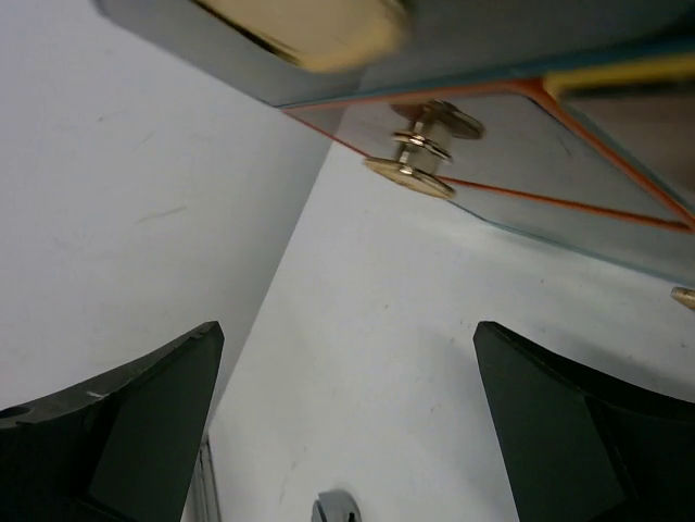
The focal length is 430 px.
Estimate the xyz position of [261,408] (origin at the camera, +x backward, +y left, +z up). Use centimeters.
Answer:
(-49.2, 10.6, -16.7)

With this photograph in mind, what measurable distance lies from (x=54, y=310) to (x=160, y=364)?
627 millimetres

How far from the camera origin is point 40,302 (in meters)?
0.593

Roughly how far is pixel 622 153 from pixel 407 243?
27.7 cm

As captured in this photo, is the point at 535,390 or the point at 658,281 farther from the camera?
the point at 658,281

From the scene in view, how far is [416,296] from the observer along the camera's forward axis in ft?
1.071

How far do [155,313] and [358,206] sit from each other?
1.300 feet

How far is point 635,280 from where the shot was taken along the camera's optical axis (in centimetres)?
19.6

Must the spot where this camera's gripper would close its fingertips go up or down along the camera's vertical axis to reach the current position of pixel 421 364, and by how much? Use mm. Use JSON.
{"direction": "down", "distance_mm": 46}

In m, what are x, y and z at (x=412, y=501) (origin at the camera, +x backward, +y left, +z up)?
(-0.261, -0.037, -0.146)

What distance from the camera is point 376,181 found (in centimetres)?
44.3

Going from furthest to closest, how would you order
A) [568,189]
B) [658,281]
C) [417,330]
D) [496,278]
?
[417,330]
[496,278]
[658,281]
[568,189]

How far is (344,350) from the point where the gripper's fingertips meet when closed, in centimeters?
24.2

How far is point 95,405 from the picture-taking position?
0.261 ft

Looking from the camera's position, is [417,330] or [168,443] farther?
[417,330]

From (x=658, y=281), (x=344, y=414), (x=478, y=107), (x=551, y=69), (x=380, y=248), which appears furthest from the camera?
(x=380, y=248)

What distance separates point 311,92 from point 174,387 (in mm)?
104

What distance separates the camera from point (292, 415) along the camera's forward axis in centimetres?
42.3

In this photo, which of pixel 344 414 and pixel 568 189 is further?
pixel 344 414

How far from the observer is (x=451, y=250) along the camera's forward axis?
310 millimetres

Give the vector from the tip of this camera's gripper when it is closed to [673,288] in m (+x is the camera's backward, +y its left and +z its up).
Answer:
(-0.032, -0.139, 0.013)

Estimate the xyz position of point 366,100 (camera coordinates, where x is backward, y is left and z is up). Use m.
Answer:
(-0.127, -0.004, 0.049)

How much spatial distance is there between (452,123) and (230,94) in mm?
584

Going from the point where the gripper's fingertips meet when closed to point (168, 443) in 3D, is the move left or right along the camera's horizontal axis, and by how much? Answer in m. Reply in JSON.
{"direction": "left", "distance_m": 0.044}

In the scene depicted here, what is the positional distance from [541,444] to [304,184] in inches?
24.91

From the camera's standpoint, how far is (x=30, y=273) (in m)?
0.580

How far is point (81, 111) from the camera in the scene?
55.3cm
